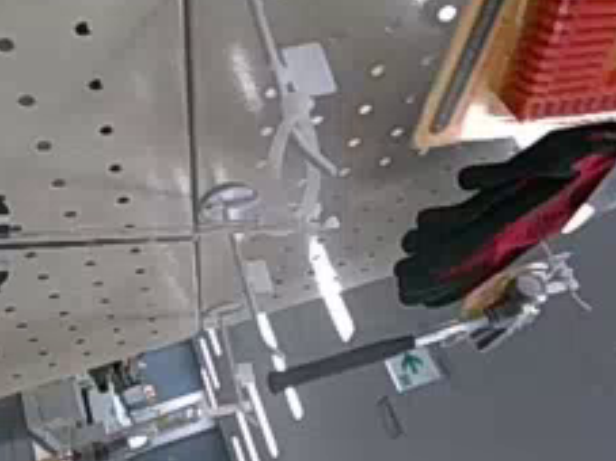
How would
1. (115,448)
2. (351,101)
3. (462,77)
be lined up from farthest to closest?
(115,448)
(351,101)
(462,77)

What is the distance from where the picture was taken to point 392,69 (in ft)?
1.021

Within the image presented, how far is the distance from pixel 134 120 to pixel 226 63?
50 mm

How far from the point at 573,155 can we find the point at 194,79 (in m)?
0.206

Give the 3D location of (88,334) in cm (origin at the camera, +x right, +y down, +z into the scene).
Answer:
(-17.1, 8.1, 44.0)

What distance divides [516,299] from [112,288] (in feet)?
1.102

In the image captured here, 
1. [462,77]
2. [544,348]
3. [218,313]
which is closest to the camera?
[462,77]

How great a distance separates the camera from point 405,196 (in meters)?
0.453

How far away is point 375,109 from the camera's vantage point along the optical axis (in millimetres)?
337

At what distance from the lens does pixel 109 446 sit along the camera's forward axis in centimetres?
41.9

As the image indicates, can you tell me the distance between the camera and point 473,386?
245.7cm

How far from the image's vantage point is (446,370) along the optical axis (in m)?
2.640

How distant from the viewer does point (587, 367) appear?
1.901 m

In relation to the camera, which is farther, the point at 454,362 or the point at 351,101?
the point at 454,362

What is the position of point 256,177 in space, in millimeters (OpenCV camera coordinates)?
(-31, -31, 347)

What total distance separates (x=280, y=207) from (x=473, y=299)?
0.211 m

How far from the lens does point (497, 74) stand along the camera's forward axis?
7.94 inches

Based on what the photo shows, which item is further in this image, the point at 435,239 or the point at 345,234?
the point at 345,234

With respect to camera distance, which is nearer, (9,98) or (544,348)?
(9,98)

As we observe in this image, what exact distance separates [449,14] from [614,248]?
1.671m

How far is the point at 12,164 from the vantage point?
0.255m

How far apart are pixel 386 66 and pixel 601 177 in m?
0.165

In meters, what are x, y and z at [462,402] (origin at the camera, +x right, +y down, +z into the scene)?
(0.641, 0.729, 2.527)
